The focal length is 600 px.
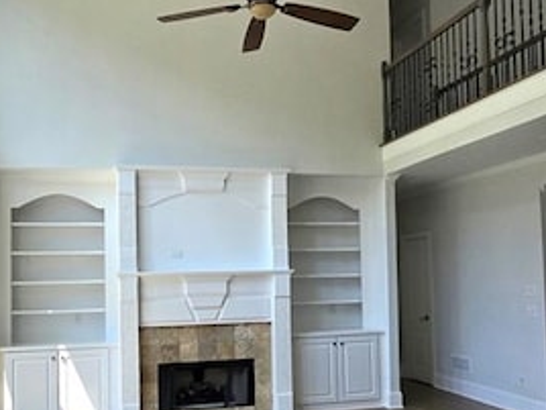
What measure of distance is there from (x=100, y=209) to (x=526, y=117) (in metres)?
4.11

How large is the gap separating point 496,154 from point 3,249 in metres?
4.88

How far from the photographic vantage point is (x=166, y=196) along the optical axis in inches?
239

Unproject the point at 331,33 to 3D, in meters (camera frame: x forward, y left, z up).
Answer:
(6.88, -0.61, 1.88)

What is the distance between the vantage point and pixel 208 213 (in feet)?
20.4

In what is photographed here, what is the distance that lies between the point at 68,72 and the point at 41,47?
0.35 meters

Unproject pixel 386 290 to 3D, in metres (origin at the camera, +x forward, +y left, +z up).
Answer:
(6.80, -1.25, -0.98)

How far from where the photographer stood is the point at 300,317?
7.00m

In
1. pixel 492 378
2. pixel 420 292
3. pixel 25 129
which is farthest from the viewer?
pixel 420 292

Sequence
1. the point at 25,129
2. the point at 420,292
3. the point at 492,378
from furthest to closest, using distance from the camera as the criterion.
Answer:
the point at 420,292 → the point at 492,378 → the point at 25,129

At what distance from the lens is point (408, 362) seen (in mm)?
8530

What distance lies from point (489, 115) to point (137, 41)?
3518mm

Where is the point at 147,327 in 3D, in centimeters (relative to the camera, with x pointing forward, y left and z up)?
(581, 127, -123)

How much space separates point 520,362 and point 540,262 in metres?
1.11

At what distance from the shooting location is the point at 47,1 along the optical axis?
19.8 ft

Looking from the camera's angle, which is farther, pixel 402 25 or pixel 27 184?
pixel 402 25

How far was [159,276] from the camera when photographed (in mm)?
5843

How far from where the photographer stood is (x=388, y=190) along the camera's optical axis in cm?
691

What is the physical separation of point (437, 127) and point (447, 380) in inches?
138

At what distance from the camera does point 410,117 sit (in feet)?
22.0

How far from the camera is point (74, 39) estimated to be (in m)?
6.05

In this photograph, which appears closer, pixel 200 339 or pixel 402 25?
pixel 200 339
